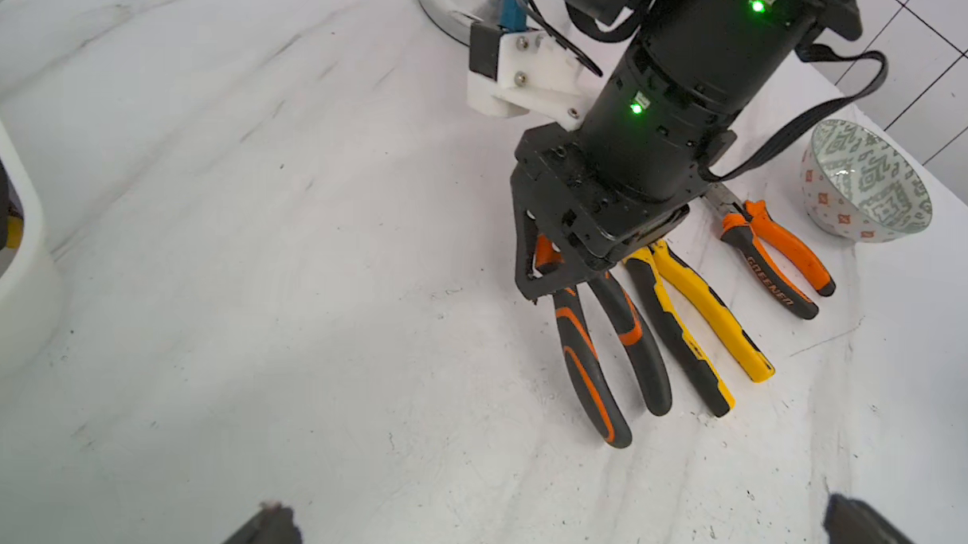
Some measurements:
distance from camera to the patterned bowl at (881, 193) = 50.2 cm
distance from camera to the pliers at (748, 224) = 43.0 cm
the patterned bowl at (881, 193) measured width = 12.5 cm
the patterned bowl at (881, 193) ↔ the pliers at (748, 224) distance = 16.9 cm
